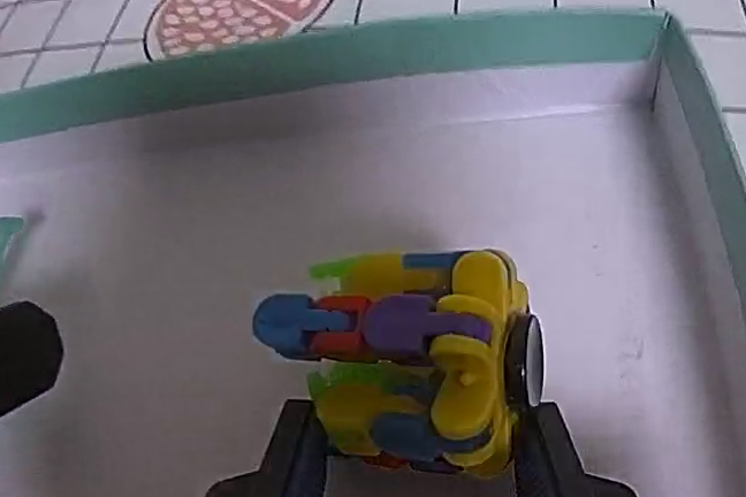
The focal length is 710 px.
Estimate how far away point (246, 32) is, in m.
0.208
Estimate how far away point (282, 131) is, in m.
0.177
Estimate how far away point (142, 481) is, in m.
0.138
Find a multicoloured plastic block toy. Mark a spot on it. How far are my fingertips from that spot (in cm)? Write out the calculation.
Where the fingertips would meet: at (417, 431), depth ≈ 12.9 cm
Multicoloured plastic block toy: at (428, 345), depth ≈ 10.1 cm
Forward = object depth - fingertip depth = 10.1 - 12.9 = -2.8 cm
Right of the fingertips ≈ 0.1 cm
Down from the fingertips ≈ -2.1 cm
Total distance = sqrt(forward^2 + right^2 + down^2) = sqrt((-2.8)^2 + 0.1^2 + (-2.1)^2) = 3.5 cm
